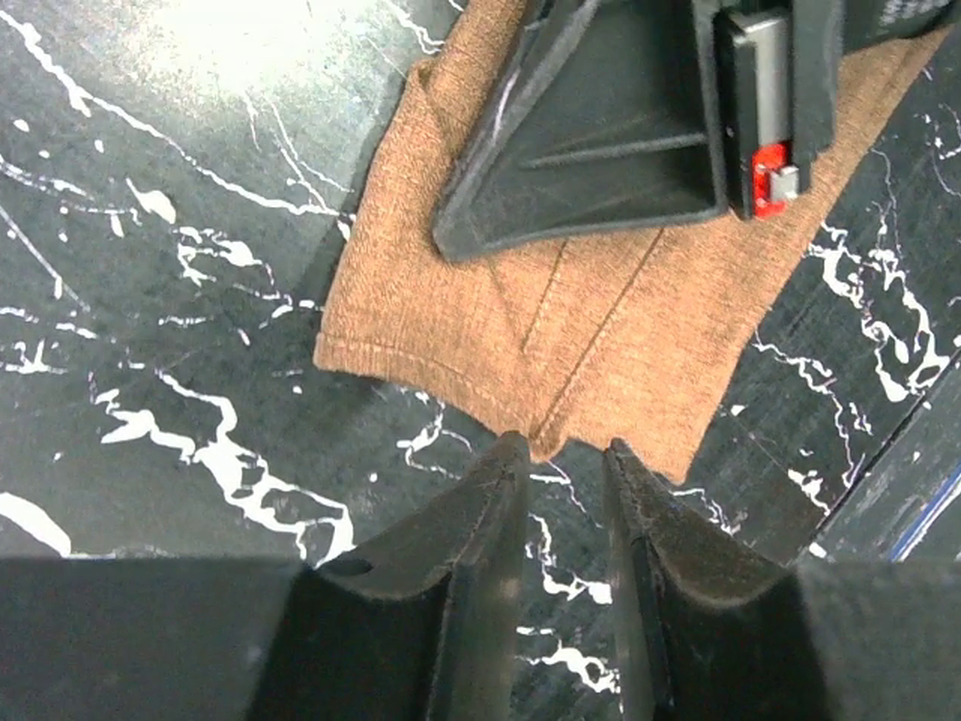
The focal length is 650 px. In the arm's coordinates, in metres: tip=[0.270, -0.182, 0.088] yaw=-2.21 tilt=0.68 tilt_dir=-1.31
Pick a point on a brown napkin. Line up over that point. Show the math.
Brown napkin: at (572, 337)
Where the gripper would land: (467, 354)
Gap right in the image ≈ 0.040 m
Gap up in the image ≈ -0.002 m
Image right, in the arm's axes = (cos(yaw), sin(yaw)) = (cos(-2.21), sin(-2.21)) = (-0.597, -0.803)
Image up, in the arm's axes = (-sin(yaw), cos(yaw)) = (0.803, -0.597)
Move = gap right × image right + gap up × image up = 0.040 × (-0.597, -0.803) + (-0.002) × (0.803, -0.597) = (-0.025, -0.031) m
Goal = tip + move = (0.270, -0.182) + (-0.025, -0.031) = (0.245, -0.213) m
Length of the move = √((-0.025)² + (-0.031)²) = 0.040 m
Lined up before the move (within 0.02 m)? 0.040 ≥ 0.02, so no
